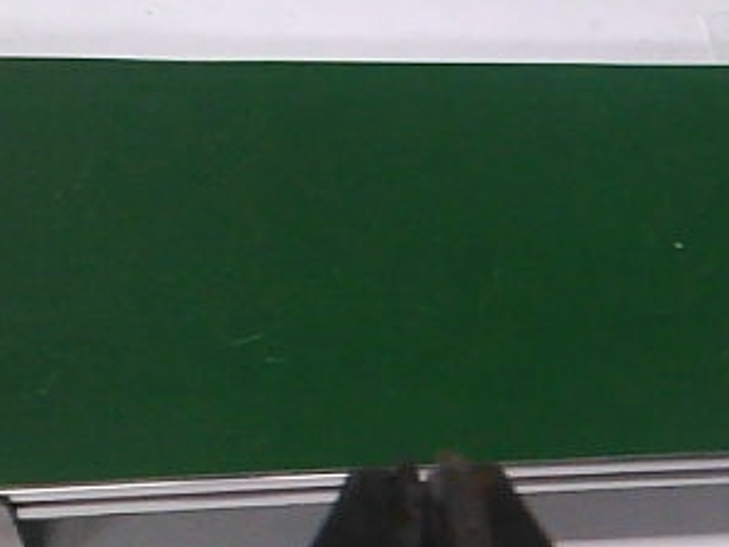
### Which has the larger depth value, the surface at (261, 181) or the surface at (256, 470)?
the surface at (261, 181)

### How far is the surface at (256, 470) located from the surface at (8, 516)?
approximately 6.6cm

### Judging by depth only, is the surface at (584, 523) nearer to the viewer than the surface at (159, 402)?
no

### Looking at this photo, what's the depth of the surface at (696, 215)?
approximately 38.7cm

